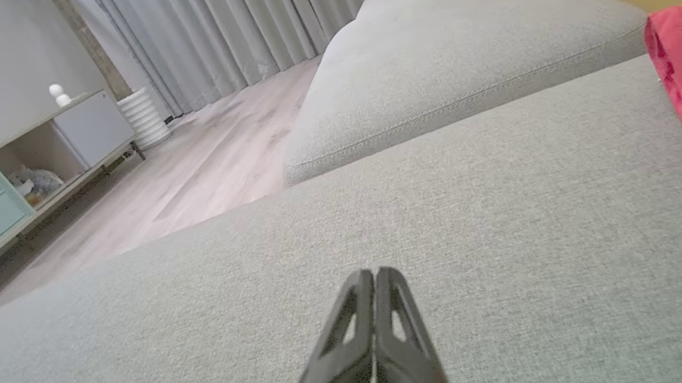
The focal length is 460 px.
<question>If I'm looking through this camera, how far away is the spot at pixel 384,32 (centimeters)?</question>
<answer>About 99.7 cm.</answer>
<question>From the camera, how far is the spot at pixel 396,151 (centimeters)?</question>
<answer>About 43.1 cm.</answer>
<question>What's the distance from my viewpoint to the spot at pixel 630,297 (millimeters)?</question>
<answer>About 175 mm.</answer>
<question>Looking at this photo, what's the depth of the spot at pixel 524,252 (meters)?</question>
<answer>About 0.220 m.</answer>
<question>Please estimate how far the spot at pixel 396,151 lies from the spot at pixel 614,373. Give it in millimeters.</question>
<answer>About 299 mm.</answer>
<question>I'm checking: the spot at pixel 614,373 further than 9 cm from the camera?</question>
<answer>Yes.</answer>
